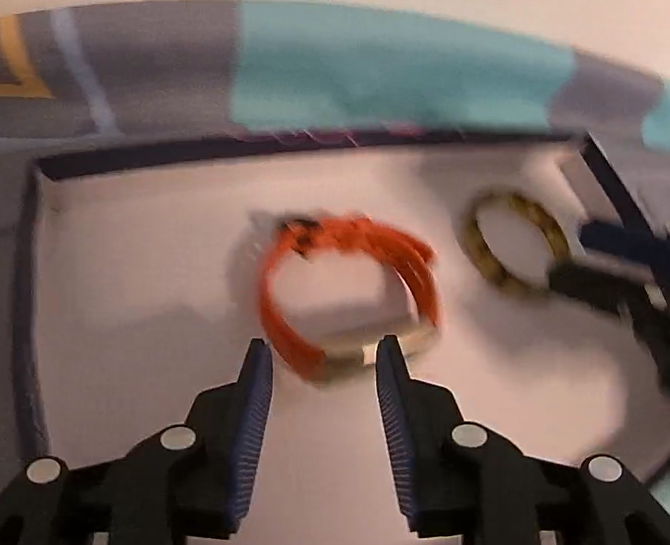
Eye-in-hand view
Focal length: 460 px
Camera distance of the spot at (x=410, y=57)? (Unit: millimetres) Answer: Approximately 243 mm
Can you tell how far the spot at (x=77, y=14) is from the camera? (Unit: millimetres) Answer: Approximately 165 mm
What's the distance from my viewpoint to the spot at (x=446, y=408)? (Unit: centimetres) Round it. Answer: Approximately 9 cm
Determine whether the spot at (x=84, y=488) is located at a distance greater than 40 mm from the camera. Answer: Yep
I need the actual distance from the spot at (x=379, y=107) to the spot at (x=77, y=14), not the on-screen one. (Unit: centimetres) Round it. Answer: Approximately 18 cm
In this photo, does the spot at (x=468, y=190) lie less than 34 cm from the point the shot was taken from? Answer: Yep
